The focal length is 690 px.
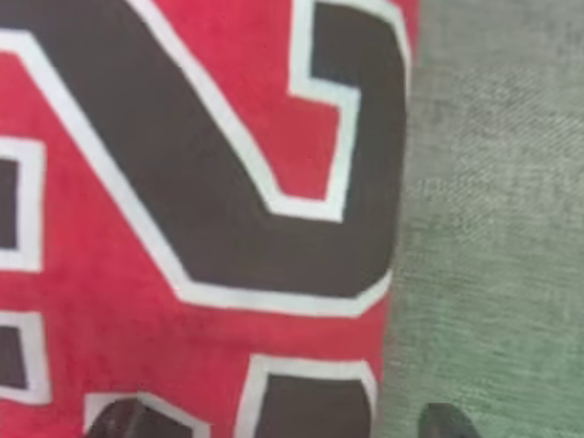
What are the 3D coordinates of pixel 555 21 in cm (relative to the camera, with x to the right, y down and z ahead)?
(4.6, -3.4, 12.6)

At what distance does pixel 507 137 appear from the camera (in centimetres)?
12.3

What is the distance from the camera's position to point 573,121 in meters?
0.124

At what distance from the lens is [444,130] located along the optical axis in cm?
12.3

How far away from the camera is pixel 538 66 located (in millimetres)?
125

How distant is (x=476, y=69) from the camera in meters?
0.125

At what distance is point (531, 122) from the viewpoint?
0.123 m

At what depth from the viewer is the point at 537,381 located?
118mm

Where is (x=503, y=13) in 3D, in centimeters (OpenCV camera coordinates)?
(3.7, -3.5, 12.6)

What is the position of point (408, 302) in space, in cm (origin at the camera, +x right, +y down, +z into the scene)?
(2.0, 1.5, 12.0)

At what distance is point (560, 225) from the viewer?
121 millimetres

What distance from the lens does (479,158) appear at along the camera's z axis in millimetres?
123
